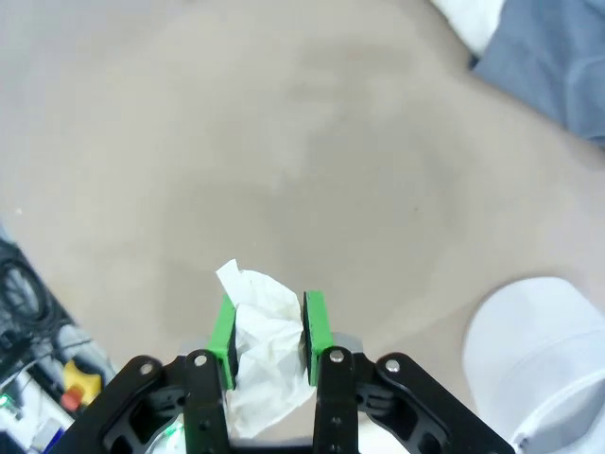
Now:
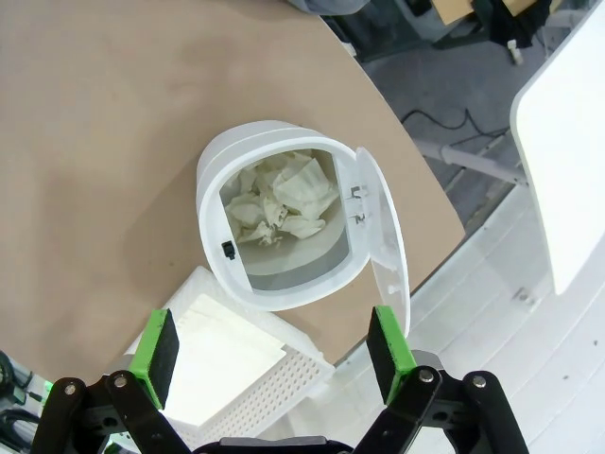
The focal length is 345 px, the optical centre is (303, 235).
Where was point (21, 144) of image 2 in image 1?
[269, 225]
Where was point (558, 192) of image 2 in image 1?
out of view
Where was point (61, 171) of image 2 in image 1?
[320, 275]
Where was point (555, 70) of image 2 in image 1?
out of view
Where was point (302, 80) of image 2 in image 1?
[593, 241]
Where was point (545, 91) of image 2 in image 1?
out of view
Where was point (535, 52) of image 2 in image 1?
out of view
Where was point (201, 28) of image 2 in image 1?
[531, 160]
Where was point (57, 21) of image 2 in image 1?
[356, 79]
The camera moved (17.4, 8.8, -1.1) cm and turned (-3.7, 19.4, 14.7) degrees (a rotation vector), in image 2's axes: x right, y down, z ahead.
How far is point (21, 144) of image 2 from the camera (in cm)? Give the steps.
Same point in image 1: (269, 225)
Lens distortion: too large to triangulate
Depth ≈ 26.1 cm
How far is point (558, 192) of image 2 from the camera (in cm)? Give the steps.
Same point in image 1: out of view, so can't triangulate
Depth ≈ 55.1 cm
